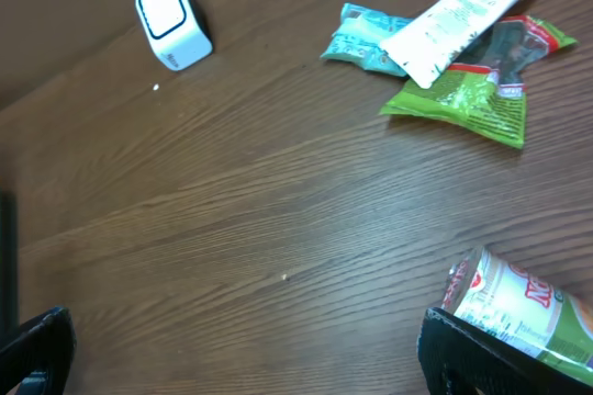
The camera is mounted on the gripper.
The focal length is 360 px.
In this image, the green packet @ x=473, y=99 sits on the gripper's right.
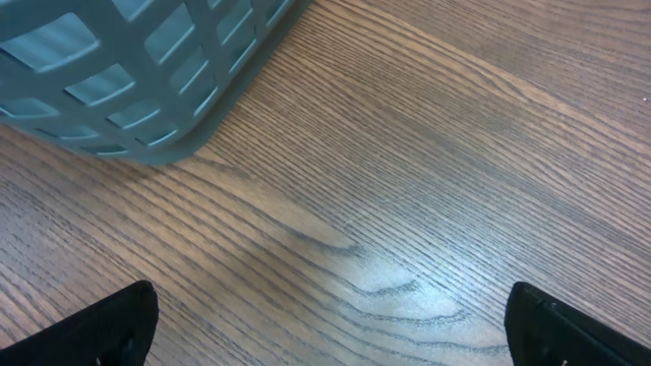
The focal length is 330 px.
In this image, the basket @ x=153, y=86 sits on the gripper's left.
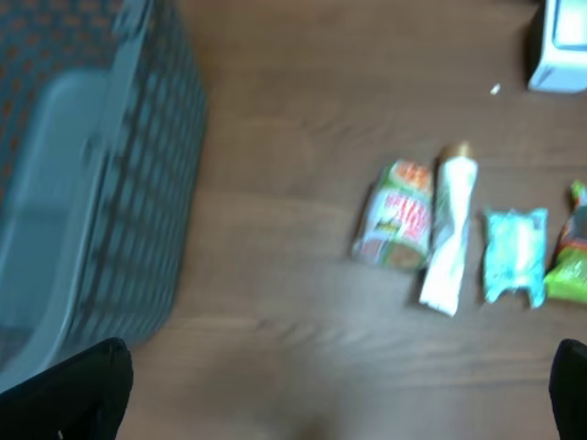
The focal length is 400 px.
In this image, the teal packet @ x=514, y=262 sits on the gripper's right.
